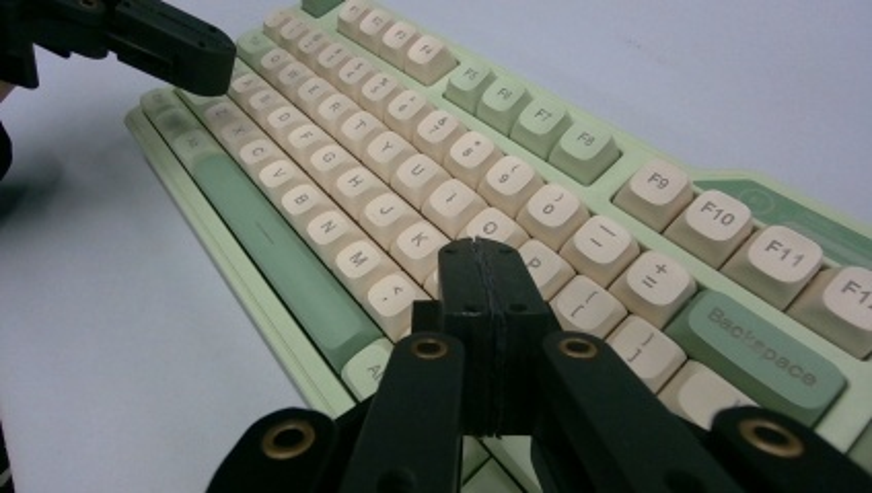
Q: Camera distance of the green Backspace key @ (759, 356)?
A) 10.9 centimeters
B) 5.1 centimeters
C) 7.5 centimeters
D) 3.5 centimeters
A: A
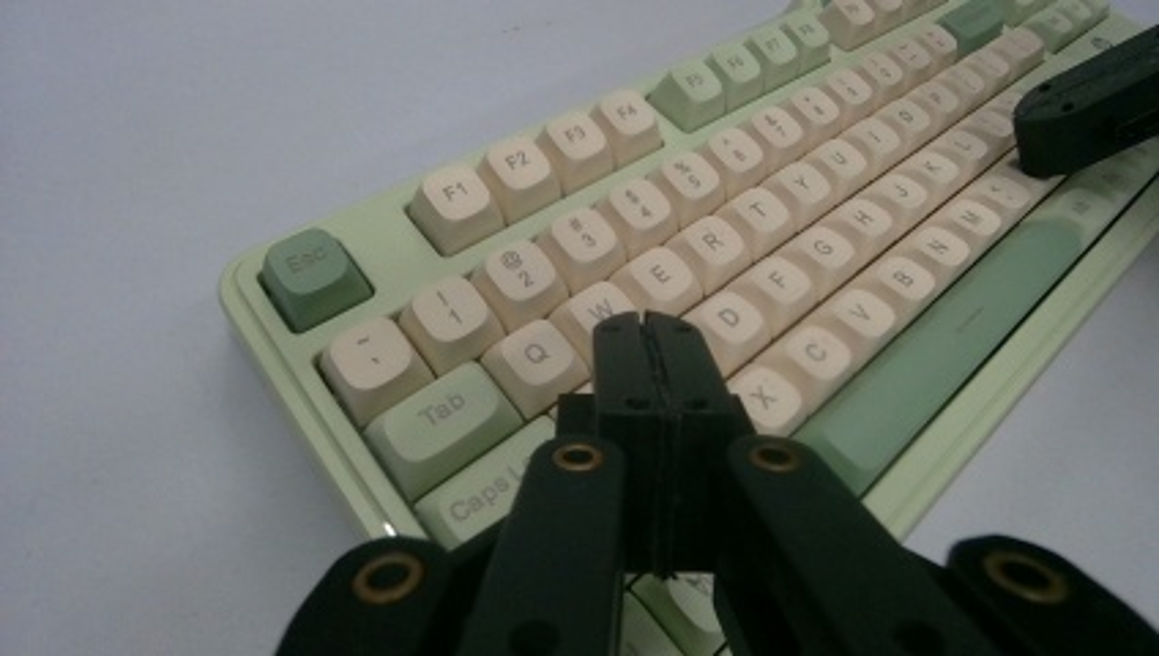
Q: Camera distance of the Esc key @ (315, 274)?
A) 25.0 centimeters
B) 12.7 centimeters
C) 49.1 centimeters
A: B
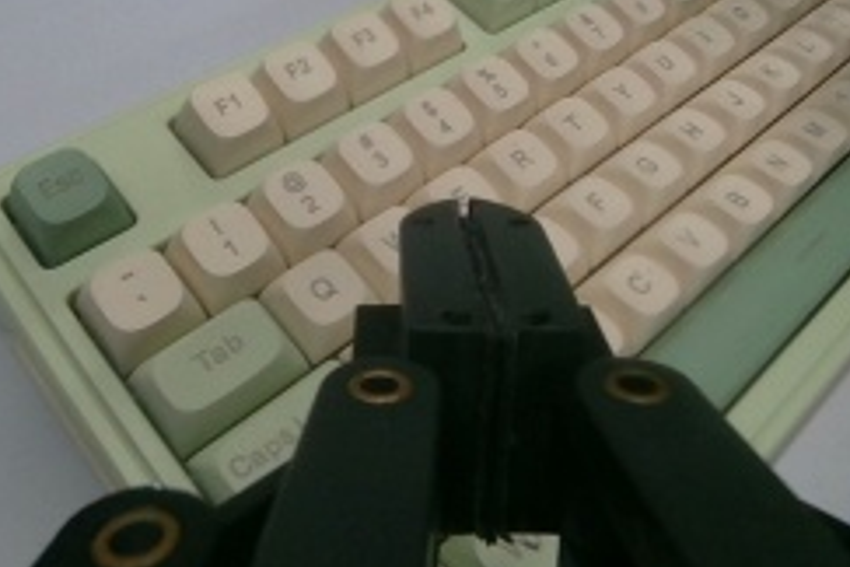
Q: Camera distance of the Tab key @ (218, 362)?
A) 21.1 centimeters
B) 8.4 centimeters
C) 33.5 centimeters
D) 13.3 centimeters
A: D
